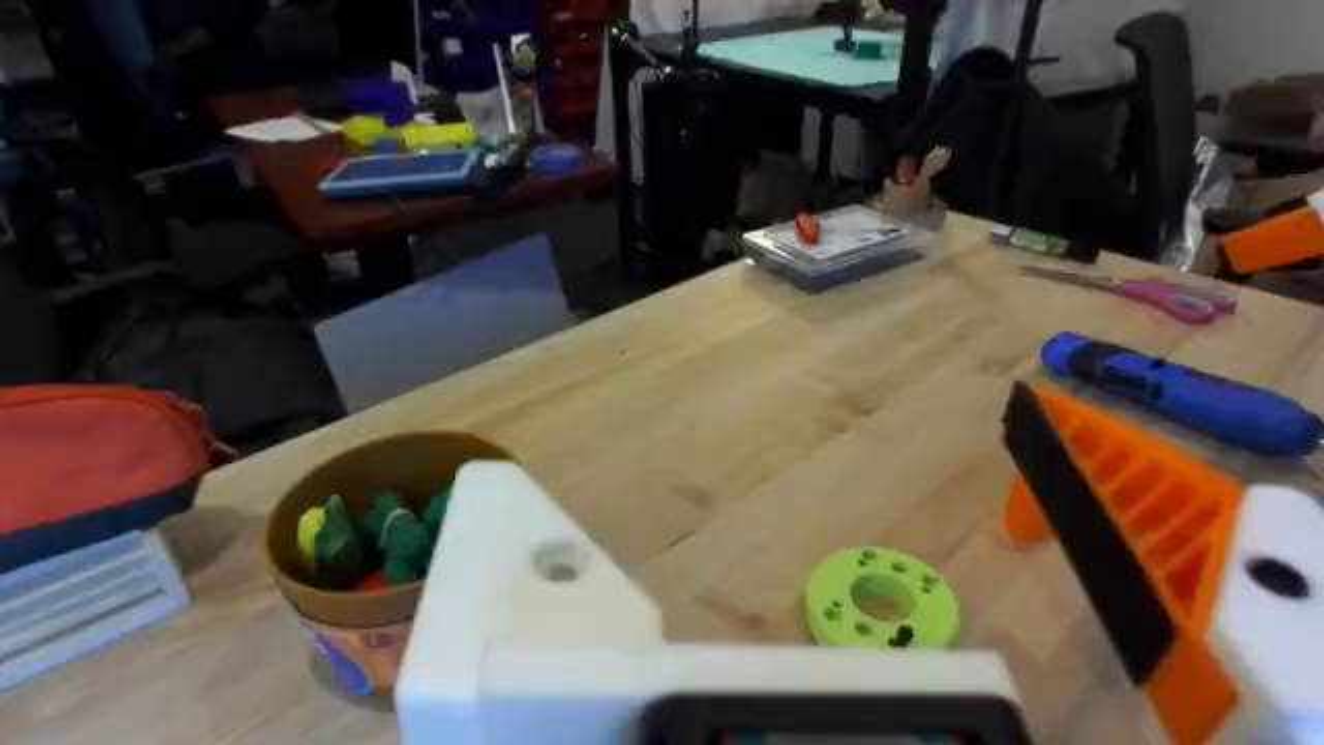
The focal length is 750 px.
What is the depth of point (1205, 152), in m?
1.572
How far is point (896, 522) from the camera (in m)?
0.531
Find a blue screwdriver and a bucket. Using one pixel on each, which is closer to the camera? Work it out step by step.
Blue screwdriver: pixel (1180, 394), depth ≈ 60.3 cm
Bucket: pixel (373, 549), depth ≈ 43.4 cm
Comparison: 43.4 < 60.3
Closer to the camera: bucket
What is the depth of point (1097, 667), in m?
0.423
